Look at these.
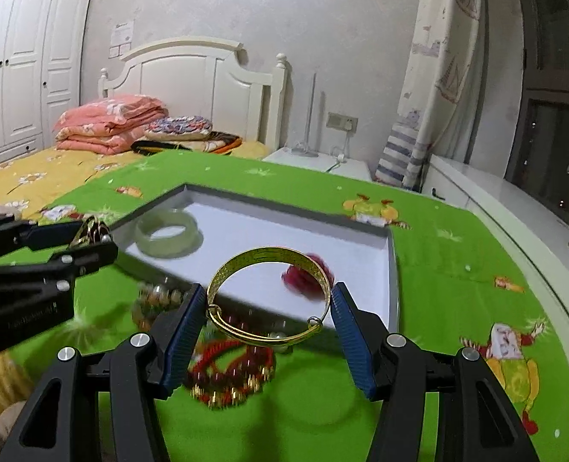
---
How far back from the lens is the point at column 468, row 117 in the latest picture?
78.5 cm
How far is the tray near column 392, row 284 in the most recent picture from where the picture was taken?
22.4 cm
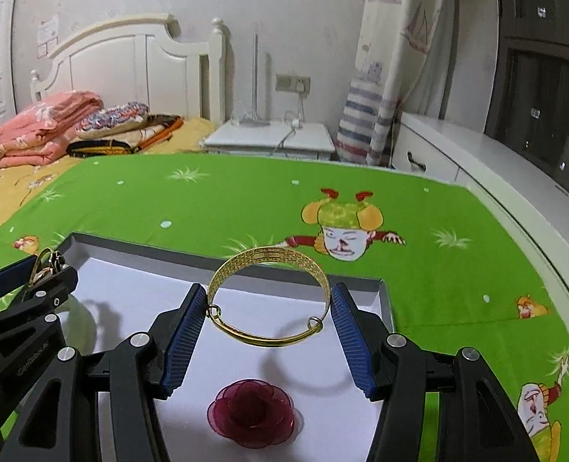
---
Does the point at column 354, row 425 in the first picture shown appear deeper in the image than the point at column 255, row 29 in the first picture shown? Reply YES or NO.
NO
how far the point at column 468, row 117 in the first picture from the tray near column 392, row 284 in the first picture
98.2 cm
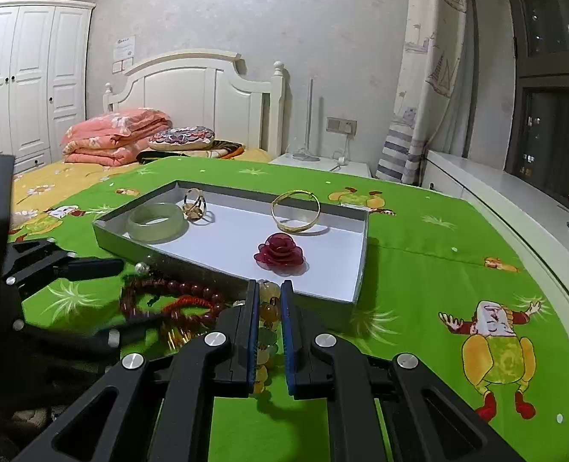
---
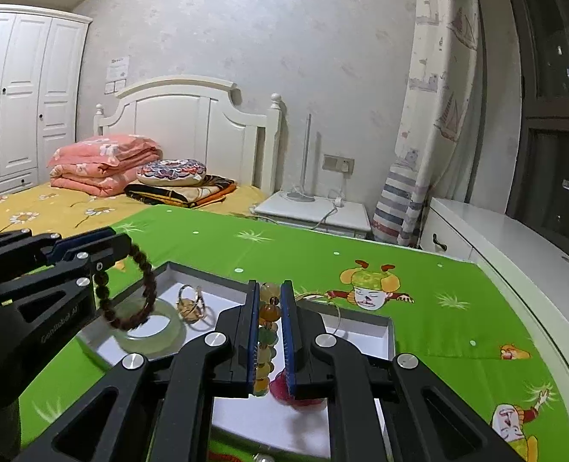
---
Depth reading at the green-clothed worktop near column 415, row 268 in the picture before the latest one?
26.9 cm
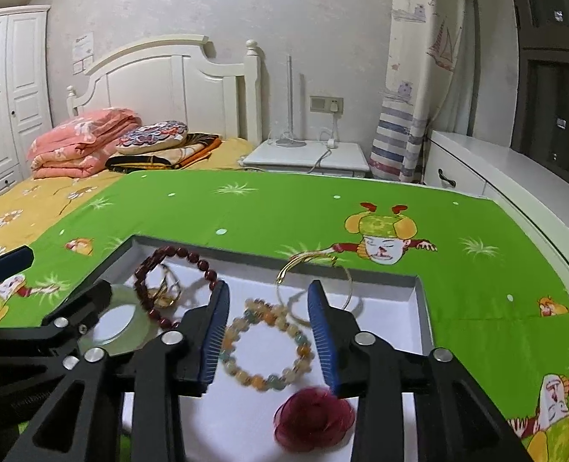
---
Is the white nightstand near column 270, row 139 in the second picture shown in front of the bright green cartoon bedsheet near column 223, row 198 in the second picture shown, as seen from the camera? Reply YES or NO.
NO
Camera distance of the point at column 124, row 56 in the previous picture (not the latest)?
145.5 cm
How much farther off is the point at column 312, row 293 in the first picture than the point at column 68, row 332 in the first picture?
8.8 cm
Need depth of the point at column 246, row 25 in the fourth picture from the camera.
125.5 cm
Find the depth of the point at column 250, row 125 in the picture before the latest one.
141.5 cm
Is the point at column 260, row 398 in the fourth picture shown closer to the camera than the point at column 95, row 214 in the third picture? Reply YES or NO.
YES
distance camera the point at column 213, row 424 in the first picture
12.5 cm
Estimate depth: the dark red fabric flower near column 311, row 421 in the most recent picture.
11.8 cm
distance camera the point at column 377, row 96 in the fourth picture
125.4 cm
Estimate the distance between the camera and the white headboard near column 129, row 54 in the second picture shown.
102.7 cm
